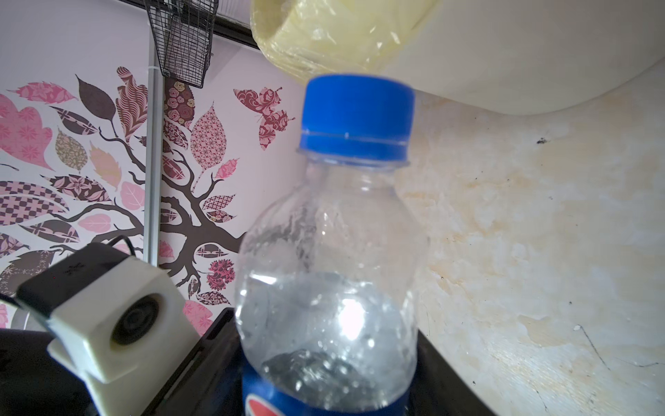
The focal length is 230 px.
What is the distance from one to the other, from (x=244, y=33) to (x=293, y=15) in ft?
2.168

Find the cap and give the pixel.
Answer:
(356, 115)

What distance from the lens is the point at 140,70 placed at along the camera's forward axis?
1.837 feet

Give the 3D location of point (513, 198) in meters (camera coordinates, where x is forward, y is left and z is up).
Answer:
(0.279, -0.228, 0.000)

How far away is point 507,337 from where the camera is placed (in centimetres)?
27.7

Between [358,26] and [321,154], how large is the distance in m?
0.082

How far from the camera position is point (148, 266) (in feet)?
0.331

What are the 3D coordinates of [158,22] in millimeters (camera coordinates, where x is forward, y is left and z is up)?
(547, 385, 385)

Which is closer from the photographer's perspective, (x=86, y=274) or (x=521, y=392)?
(x=86, y=274)

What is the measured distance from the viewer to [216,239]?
66.7 cm

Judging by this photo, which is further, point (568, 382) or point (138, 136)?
point (138, 136)

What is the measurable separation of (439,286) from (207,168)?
609 mm

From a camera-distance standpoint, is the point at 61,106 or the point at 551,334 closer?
the point at 551,334

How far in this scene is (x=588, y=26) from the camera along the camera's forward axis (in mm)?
143

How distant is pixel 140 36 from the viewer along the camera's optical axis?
0.555 metres

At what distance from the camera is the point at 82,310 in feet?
0.265

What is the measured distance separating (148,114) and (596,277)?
79.2 centimetres

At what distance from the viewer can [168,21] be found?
21.84 inches
